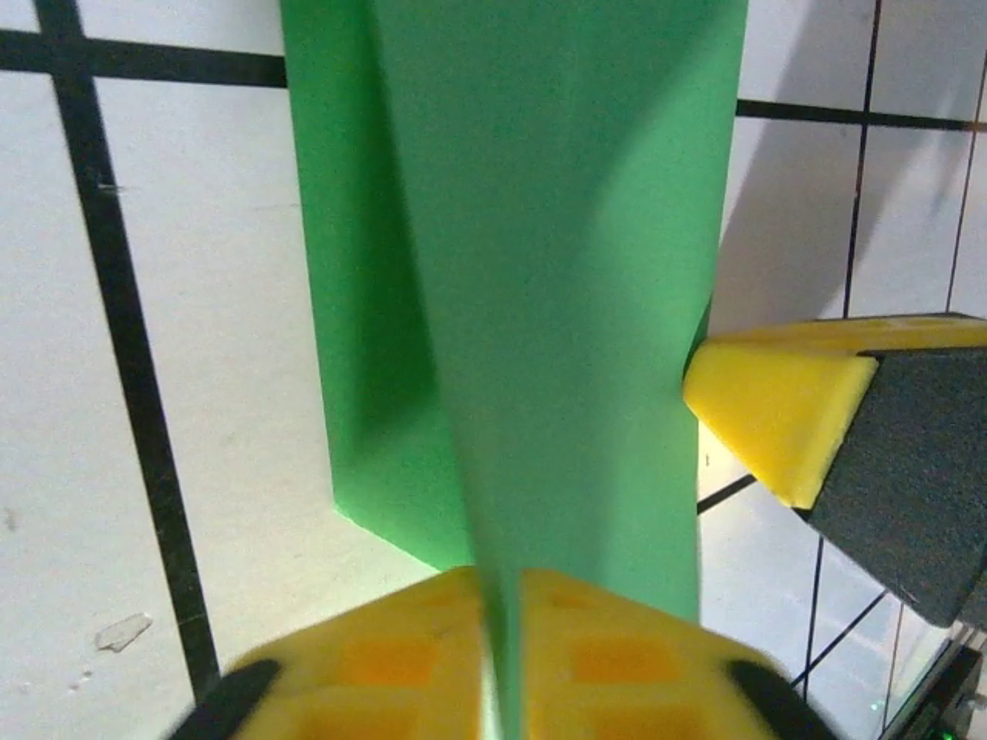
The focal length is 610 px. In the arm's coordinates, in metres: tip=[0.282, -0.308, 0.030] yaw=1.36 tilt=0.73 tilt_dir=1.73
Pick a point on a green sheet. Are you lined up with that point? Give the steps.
Green sheet: at (560, 130)
Spot straight below the gripper: (444, 558)
Error right in the image ≈ 0.026 m
Error up in the image ≈ 0.072 m
Image right, in the arm's axes = (cos(yaw), sin(yaw)) = (cos(1.36), sin(1.36)) = (0.209, 0.978)
Image up, in the arm's axes = (-sin(yaw), cos(yaw)) = (-0.978, 0.209)
Move = error right · image right + error up · image up = 0.026 · (0.209, 0.978) + 0.072 · (-0.978, 0.209) = (-0.065, 0.040) m
New position = tip + move = (0.282, -0.308) + (-0.065, 0.040) = (0.217, -0.268) m
Distance to move = √((-0.065)² + 0.040²) = 0.076 m
Lined up (within 0.02 m)? 0.076 ≥ 0.02, so no
